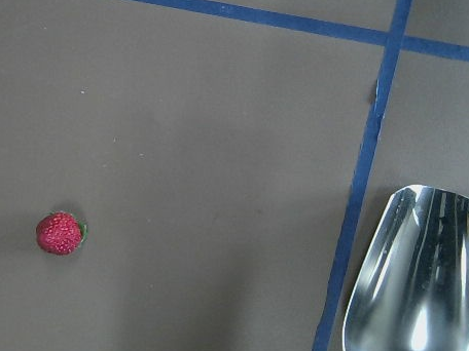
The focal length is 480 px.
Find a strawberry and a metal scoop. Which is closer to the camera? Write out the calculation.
Strawberry: pixel (62, 233), depth ~ 34.1 cm
Metal scoop: pixel (427, 335), depth ~ 30.6 cm
Comparison: 30.6 < 34.1
Closer to the camera: metal scoop
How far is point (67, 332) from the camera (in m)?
0.362
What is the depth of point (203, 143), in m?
0.350
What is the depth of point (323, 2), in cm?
33.9
